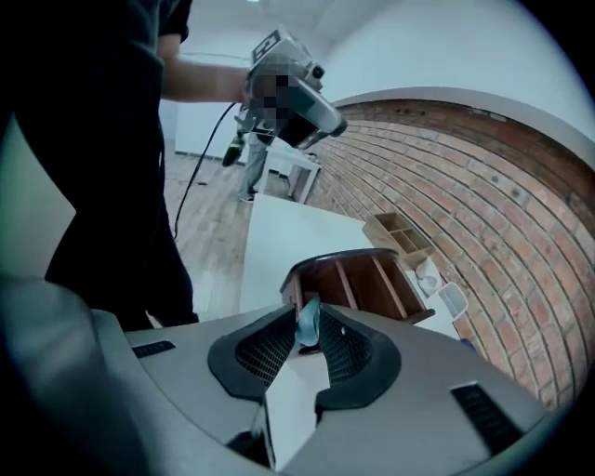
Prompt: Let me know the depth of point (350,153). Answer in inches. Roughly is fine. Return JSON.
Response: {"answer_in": 39}

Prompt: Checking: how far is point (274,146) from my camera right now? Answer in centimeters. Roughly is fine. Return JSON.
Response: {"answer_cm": 140}

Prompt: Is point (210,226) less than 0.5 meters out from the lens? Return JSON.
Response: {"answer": false}

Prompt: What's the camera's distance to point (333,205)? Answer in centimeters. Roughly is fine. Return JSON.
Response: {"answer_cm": 111}

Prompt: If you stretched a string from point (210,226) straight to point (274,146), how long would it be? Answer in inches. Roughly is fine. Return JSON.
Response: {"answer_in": 43}

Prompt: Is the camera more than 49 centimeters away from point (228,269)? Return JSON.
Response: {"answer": true}

